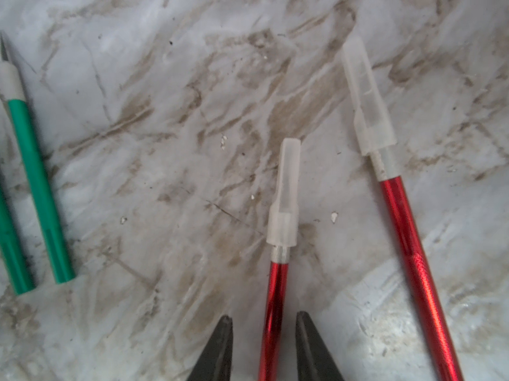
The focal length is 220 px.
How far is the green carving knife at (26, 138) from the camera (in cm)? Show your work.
Real size ≈ 12.6 cm
Edges: (0, 45), (66, 281)
Size in the image = √((66 - 0)² + (281 - 45)²) = 245 px
Distance = focal length × real size / size in the image = 220 × 12.6 / 245 = 11.3 cm
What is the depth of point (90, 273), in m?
0.114
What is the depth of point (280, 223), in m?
0.096
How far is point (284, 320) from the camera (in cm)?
9.6
